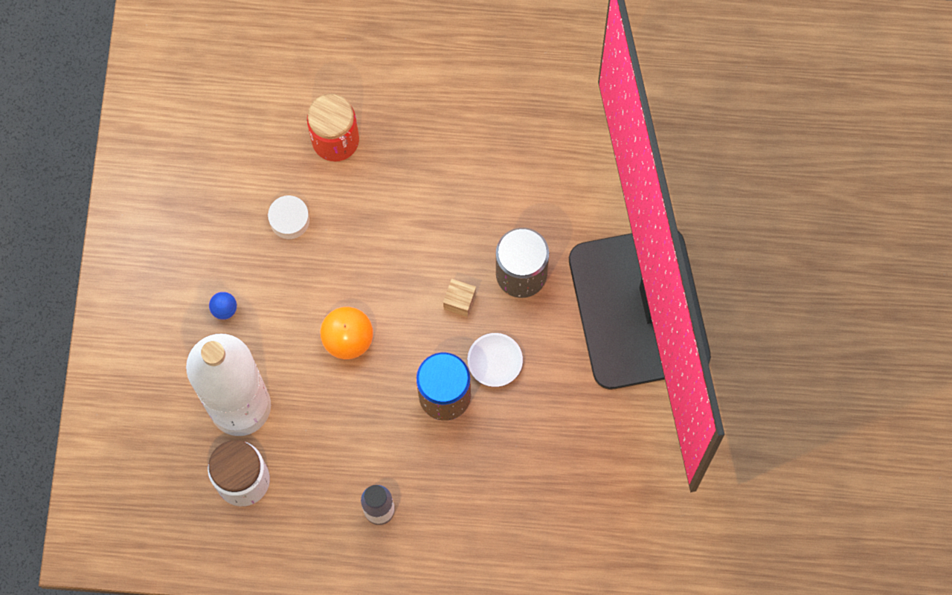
Prompt: What's the z-distance of the can located at [521, 262] from the camera?
Response: Roughly 3.0 metres.

Prompt: What's the z-distance of the ball located at [222, 305] from the camera?
Response: Roughly 3.0 metres.

Prompt: What's the z-distance of the monitor located at [664, 282] from the camera?
Response: Roughly 2.7 metres.

Prompt: What's the z-distance of the jar located at [239, 473] from the camera?
Response: Roughly 2.9 metres.

Prompt: What's the z-distance of the spot at [602, 264] from the camera?
Response: Roughly 3.1 metres.

Prompt: What's the z-distance of the spot at [172, 330] from the camera?
Response: Roughly 3.1 metres.

Prompt: How far does the spot at [486, 381] lie from the point of view of this shot?
Response: Roughly 3.0 metres.

Prompt: how far apart the can located at [521, 262] and the ball located at [222, 305]
Response: Roughly 0.4 metres.

